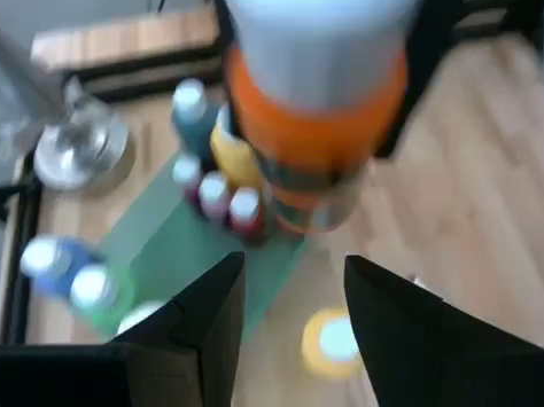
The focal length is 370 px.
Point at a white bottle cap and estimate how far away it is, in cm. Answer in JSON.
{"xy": [93, 290], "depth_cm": 27.1}
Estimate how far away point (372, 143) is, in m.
0.08
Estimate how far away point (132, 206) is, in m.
0.47
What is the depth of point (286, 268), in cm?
43.5
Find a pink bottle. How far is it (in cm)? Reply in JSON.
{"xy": [214, 187], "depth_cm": 37.2}
